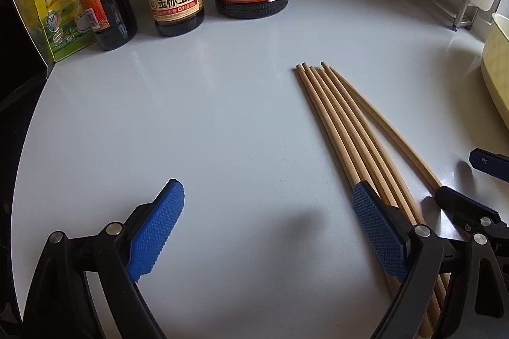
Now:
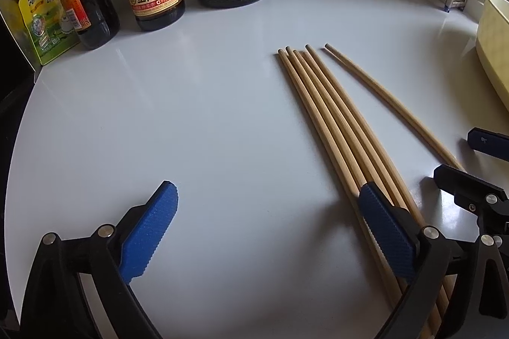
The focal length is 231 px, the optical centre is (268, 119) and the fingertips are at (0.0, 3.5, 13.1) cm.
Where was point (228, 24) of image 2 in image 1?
[247, 36]
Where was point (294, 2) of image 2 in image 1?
[310, 17]
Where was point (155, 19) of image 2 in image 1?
[175, 25]
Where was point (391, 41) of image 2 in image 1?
[400, 59]
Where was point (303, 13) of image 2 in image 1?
[319, 29]
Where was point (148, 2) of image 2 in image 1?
[170, 8]
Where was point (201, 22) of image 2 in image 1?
[220, 31]
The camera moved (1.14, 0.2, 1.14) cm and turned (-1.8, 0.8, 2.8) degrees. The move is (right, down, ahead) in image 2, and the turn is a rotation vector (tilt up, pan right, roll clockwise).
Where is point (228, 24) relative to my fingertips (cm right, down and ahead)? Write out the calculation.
In image 1: (247, 36)
Lens distortion: too large to triangulate
Estimated depth ≈ 23.4 cm
Right of the camera ≈ -4.3 cm
Down from the camera ≈ -10.3 cm
Offset = (right, down, depth) − fingertips = (-4.3, -10.3, 23.4) − (0.0, 3.5, 13.1) = (-4.3, -13.8, 10.3) cm
Between the fingers? no
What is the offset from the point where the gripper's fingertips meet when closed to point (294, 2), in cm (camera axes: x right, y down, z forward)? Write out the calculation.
In image 1: (310, 17)
Lens distortion: too large to triangulate
Estimated depth ≈ 26.1 cm
Right of the camera ≈ 3.2 cm
Down from the camera ≈ -14.6 cm
Offset = (right, down, depth) − fingertips = (3.2, -14.6, 26.1) − (0.0, 3.5, 13.1) = (3.2, -18.1, 13.0) cm
Between the fingers? no
